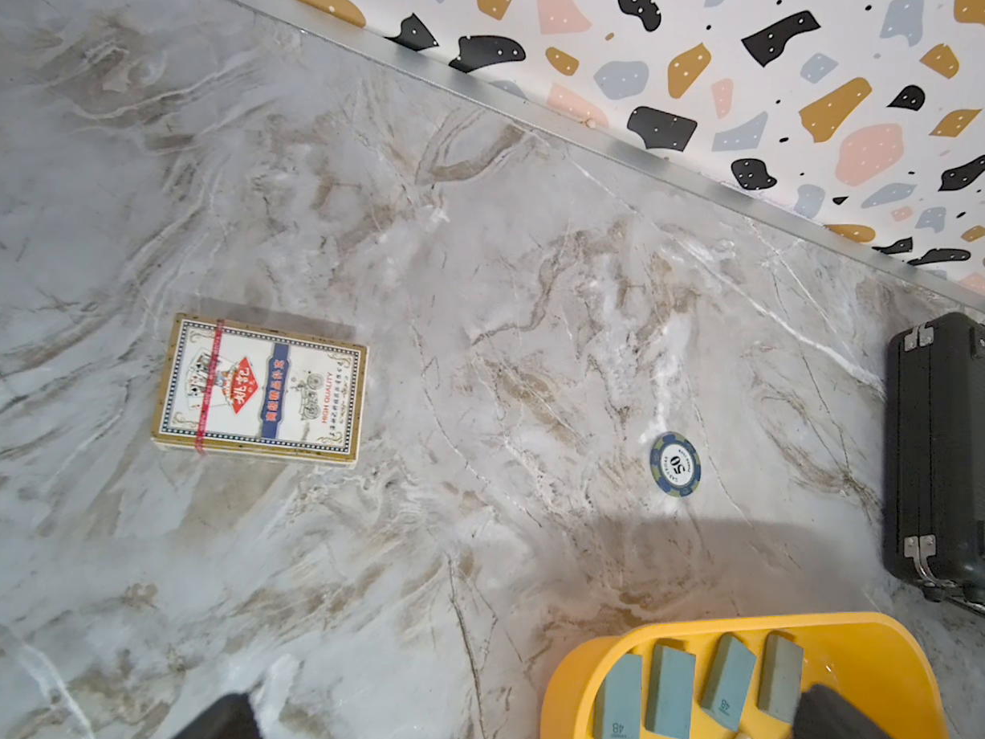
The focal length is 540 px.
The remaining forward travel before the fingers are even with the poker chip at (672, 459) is 25 centimeters.
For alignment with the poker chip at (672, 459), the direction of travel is right.
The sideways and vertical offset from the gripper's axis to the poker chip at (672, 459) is 10 centimeters right and 10 centimeters down.
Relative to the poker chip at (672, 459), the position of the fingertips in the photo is lower.
